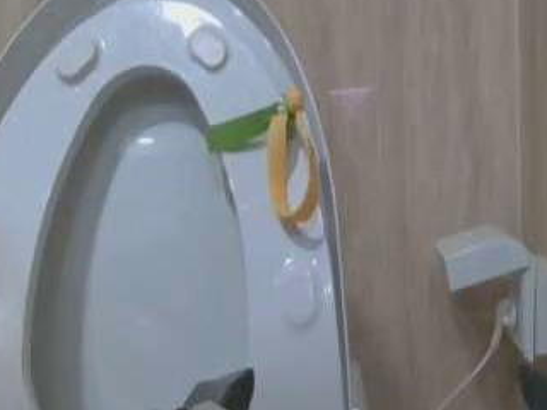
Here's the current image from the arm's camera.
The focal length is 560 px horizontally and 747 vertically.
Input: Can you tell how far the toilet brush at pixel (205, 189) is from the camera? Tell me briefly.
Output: The camera can't see the toilet brush from here.
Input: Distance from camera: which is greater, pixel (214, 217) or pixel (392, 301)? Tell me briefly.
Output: Farther: pixel (392, 301)
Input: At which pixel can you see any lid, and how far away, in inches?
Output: (149, 277), 23.5 in
